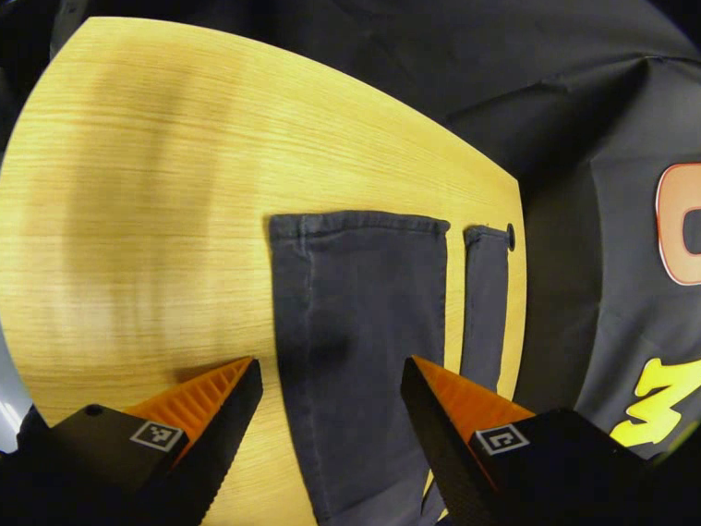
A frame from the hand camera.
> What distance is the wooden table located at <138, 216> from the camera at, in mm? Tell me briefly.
115 millimeters or so.
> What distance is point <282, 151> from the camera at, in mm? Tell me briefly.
171 millimeters or so.
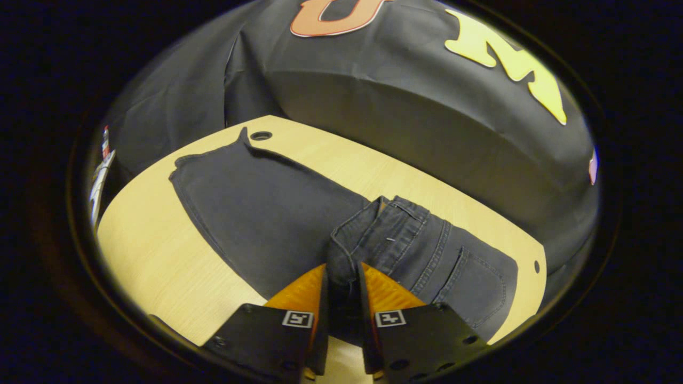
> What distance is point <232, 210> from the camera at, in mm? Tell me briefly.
193 millimeters or so.
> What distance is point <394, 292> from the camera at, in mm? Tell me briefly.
88 millimeters or so.
